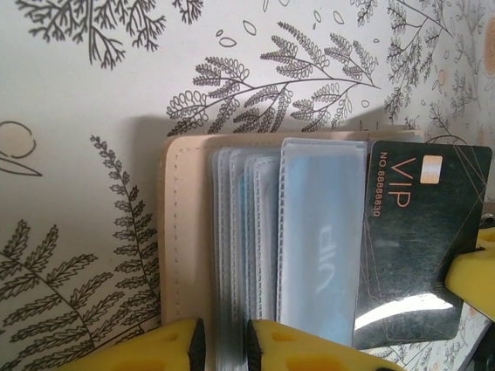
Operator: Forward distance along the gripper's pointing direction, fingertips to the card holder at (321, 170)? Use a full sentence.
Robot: Measured along the approach axis, the fingertips are short of the card holder at (321, 170) by 3 centimeters.
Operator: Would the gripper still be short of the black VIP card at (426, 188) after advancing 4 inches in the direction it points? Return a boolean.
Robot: False
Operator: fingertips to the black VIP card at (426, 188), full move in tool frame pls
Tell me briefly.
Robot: Go 8 centimeters right, 2 centimeters up and 5 centimeters forward.
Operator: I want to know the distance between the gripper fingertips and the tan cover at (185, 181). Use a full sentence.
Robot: Distance from the claw tips to the tan cover at (185, 181) is estimated at 4 centimeters.
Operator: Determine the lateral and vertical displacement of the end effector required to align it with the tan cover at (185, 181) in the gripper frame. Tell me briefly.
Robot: Move the gripper 1 centimeter left and 4 centimeters up.
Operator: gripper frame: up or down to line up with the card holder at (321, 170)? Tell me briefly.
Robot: It's up in the gripper's frame.
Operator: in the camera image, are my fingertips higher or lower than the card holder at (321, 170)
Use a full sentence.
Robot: In the camera image, the fingertips appear lower than the card holder at (321, 170).
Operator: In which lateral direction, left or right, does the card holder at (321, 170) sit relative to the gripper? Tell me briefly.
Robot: The card holder at (321, 170) lies to the gripper's right.
